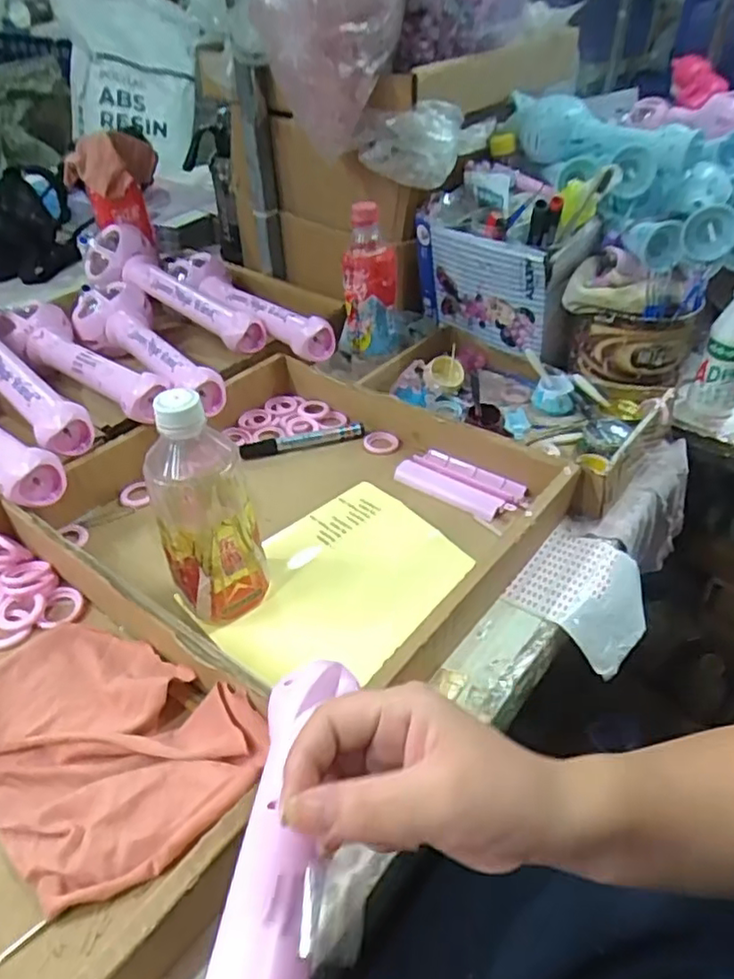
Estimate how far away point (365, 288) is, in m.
0.713
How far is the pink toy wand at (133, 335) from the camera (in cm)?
75.4
